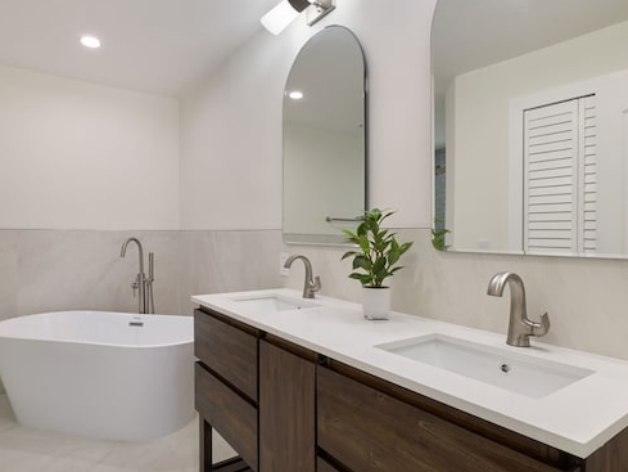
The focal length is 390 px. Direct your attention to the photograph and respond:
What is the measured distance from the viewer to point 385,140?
60.4 inches

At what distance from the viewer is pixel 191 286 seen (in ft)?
10.6

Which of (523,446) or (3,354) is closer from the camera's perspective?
(523,446)

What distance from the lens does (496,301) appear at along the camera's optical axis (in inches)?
46.2

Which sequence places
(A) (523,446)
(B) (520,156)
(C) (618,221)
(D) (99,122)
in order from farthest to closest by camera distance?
(D) (99,122)
(B) (520,156)
(C) (618,221)
(A) (523,446)

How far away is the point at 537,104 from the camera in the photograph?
1.09m

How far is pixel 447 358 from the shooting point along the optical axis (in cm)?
112

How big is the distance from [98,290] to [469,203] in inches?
116

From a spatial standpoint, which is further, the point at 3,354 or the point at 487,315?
the point at 3,354

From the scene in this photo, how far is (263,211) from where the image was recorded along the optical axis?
2254mm

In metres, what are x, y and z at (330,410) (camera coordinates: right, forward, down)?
(0.04, 0.96, 0.43)

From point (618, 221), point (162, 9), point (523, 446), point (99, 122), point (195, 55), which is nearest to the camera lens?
point (523, 446)

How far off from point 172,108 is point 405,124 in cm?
265

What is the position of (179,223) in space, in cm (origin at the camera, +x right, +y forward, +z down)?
(-123, 346, -12)

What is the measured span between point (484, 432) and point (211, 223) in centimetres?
248

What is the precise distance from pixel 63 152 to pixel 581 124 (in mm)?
3266

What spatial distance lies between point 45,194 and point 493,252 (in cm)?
310

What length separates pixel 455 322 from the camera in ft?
4.18

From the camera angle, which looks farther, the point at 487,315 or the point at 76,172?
the point at 76,172

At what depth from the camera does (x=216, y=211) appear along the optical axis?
2791 mm

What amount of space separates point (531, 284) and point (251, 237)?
63.0 inches

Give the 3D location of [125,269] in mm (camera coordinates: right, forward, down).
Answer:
(-1610, 3204, 283)

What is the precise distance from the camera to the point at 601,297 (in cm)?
97
